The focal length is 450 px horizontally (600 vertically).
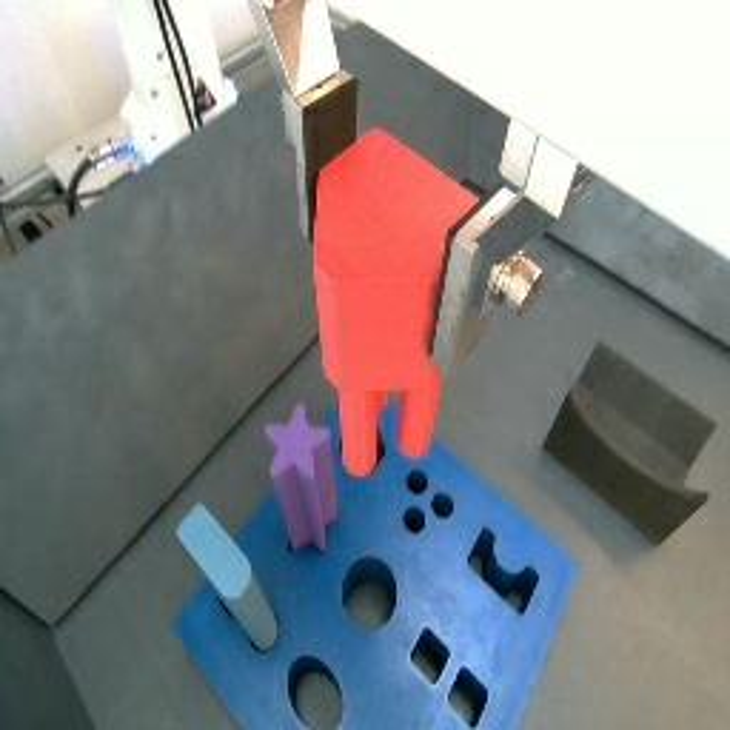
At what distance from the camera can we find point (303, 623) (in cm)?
33.7

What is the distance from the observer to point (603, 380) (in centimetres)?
47.2

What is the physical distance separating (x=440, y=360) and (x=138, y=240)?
14.70 inches

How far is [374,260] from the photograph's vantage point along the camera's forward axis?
131mm

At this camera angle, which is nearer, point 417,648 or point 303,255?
point 417,648

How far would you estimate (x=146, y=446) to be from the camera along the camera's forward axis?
423 mm

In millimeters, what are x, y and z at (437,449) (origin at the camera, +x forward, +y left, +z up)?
(402, -73, -55)

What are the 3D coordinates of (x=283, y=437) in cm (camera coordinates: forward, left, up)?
(29.6, 4.8, -3.4)

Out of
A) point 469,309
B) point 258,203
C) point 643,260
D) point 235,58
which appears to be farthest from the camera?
point 235,58

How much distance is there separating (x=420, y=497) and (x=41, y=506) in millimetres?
322

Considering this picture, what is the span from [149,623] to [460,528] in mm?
275

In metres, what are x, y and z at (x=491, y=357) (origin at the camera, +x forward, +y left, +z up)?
(0.512, -0.155, 0.009)

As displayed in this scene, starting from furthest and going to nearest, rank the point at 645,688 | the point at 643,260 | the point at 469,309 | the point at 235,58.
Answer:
the point at 235,58 > the point at 643,260 > the point at 645,688 > the point at 469,309

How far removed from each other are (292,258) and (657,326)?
1.431 ft

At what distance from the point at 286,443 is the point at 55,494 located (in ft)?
0.769

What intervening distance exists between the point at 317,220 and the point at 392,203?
0.024 metres

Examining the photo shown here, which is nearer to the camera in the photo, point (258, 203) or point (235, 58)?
point (258, 203)

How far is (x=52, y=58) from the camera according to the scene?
0.753m

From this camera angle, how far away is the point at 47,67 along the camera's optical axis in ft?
2.463

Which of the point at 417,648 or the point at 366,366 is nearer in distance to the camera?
the point at 366,366

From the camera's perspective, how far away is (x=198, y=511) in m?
0.273

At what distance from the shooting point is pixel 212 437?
17.99 inches

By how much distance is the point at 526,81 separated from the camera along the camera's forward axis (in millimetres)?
73
